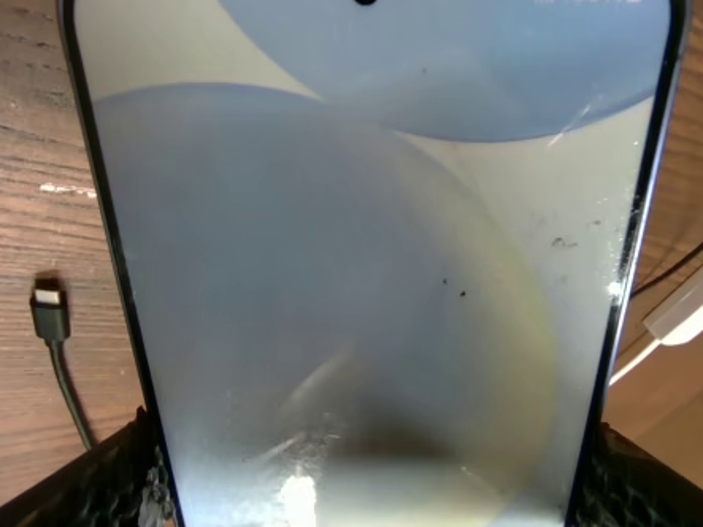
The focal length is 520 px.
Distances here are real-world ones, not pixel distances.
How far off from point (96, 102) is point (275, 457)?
58 mm

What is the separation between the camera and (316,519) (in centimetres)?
8.9

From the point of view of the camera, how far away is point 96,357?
0.760 ft

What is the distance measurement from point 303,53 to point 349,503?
0.071 meters

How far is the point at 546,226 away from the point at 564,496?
0.163 ft

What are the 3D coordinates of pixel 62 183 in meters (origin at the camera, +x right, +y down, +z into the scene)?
(-0.091, -0.025, 0.168)

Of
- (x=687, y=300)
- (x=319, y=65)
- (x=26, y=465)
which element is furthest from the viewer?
(x=687, y=300)

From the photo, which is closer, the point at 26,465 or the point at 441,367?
the point at 441,367

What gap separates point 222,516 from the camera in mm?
90

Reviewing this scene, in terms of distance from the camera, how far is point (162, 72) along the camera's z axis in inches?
2.45

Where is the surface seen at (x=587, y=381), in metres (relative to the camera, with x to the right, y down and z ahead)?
(0.036, 0.018, 0.077)

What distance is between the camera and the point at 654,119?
6.2 cm

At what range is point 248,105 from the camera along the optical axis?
6.3 cm

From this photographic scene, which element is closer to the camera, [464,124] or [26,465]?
[464,124]

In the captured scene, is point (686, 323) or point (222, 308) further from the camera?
point (686, 323)

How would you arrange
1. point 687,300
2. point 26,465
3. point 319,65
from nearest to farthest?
1. point 319,65
2. point 26,465
3. point 687,300

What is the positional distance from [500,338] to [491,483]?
28 mm

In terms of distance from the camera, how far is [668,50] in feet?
0.190

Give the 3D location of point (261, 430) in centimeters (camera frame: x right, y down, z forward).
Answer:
(-1.4, 2.7, 8.2)

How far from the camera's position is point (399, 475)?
85 mm

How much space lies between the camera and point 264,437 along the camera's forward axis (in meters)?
0.083

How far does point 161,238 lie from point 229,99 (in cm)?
2.1
